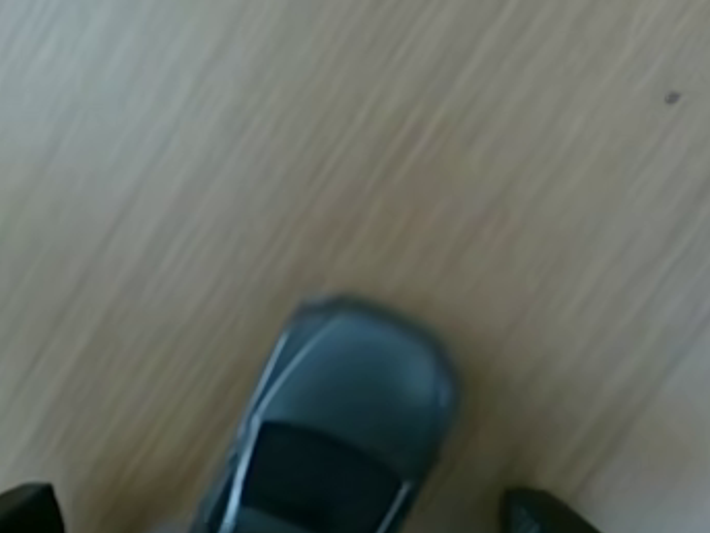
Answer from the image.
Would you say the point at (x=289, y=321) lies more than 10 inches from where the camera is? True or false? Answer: False
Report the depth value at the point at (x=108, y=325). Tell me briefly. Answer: Depth: 4.3 inches.
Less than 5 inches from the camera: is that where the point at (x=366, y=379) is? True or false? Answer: True
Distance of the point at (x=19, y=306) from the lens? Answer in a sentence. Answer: It's 4.4 inches away.
